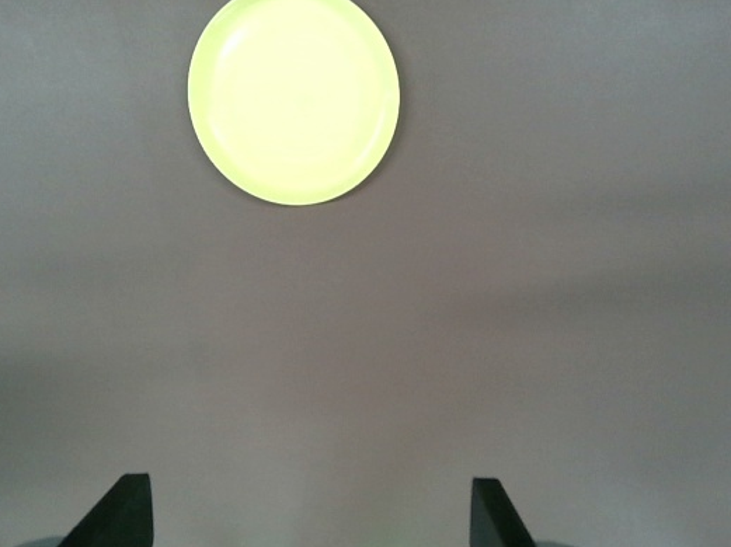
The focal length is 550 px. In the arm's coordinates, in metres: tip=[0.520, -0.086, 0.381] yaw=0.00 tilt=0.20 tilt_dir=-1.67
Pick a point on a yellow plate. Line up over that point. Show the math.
Yellow plate: pixel (291, 77)
Spot straight below the gripper: (345, 235)
Gap right in the image ≈ -0.046 m
Gap up in the image ≈ 0.142 m
Image right, in the arm's axes = (cos(yaw), sin(yaw)) = (cos(0.00), sin(0.00)) = (1.000, 0.000)
Image up, in the arm's axes = (-sin(yaw), cos(yaw)) = (0.000, 1.000)
Move = gap right * image right + gap up * image up = -0.046 * (1.000, 0.000) + 0.142 * (0.000, 1.000) = (-0.046, 0.142) m
Target = tip + move = (0.520, -0.086) + (-0.046, 0.142) = (0.474, 0.056) m
Distance to move = sqrt((-0.046)^2 + 0.142^2) = 0.149 m
Lined up already (within 0.02 m)? 0.149 >= 0.02, so no
